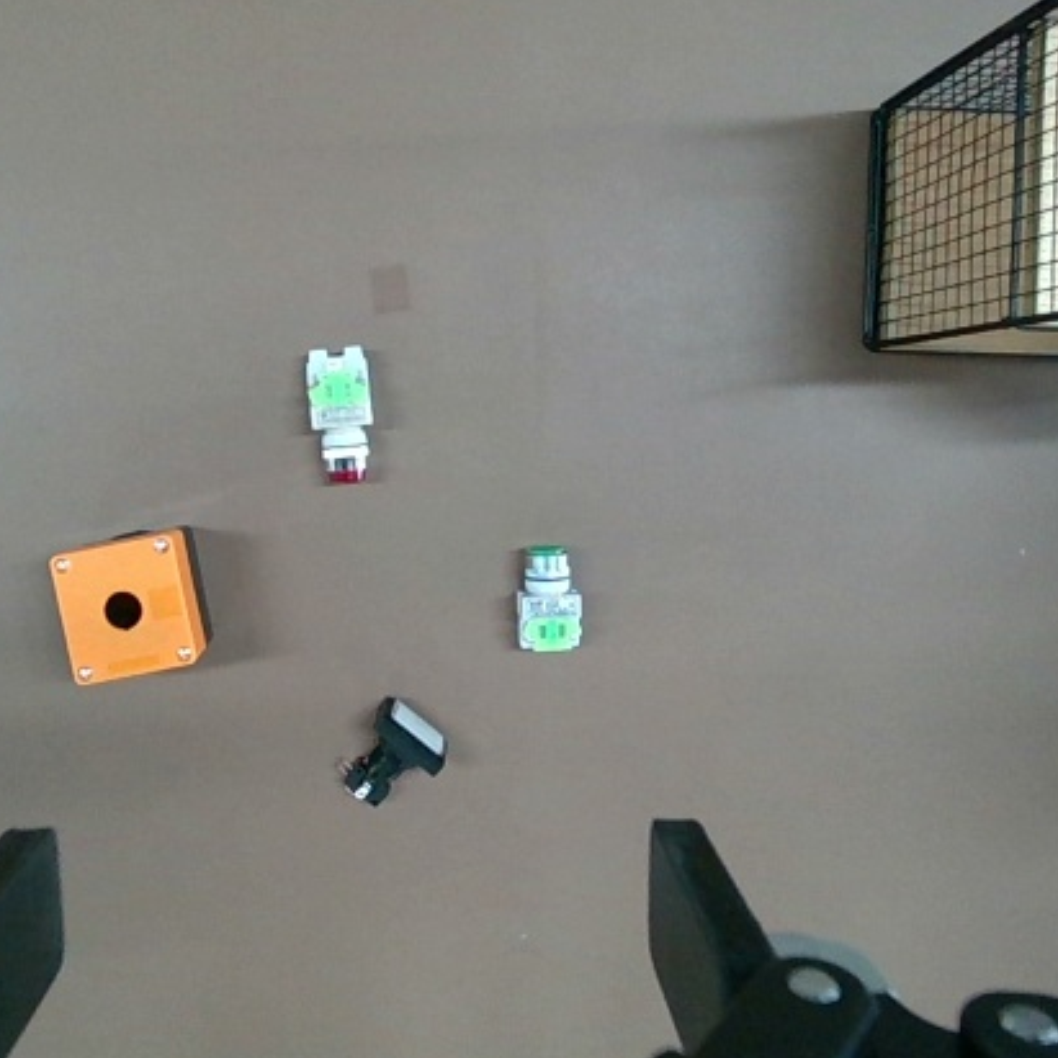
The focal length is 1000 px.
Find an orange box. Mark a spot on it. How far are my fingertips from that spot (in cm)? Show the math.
Where the fingertips would meet: pixel (362, 846), depth ≈ 16.4 cm
Orange box: pixel (127, 593), depth ≈ 57.8 cm
Ahead = object depth − fingertip depth = 57.8 − 16.4 = 41.4 cm
Right of the fingertips ≈ -16.2 cm
Down from the fingertips ≈ 1.0 cm
Total distance = √(ahead² + right² + down²) = √(41.4² + (-16.2)² + 1.0²) = 44.5 cm
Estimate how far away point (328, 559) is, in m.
0.640
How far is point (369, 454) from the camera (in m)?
0.639
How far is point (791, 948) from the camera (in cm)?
66.9
